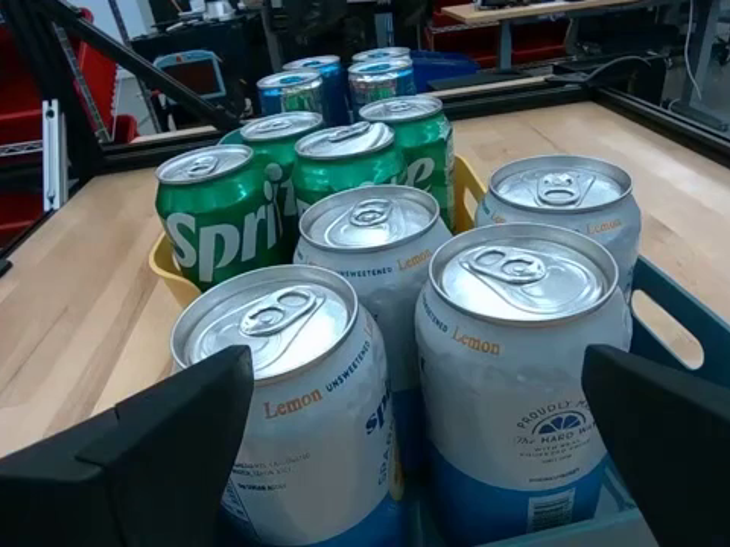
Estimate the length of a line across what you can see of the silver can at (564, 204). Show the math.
Actual size ≈ 6.2 cm
Edge pixels: (496, 171), (639, 241)
Size in pixels = √((639 − 496)² + (241 − 171)²) = 159 px
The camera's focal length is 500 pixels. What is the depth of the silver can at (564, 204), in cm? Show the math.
Distance = focal length × actual size ÷ size in pixels = 500 × 6.2 ÷ 159 = 19.5 cm
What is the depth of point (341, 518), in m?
0.154
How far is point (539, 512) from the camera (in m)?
0.161
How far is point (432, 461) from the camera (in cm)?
18.0
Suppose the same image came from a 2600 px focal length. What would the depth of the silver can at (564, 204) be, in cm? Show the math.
Distance = focal length × actual size ÷ size in pixels = 2600 × 6.2 ÷ 159 = 101.4 cm
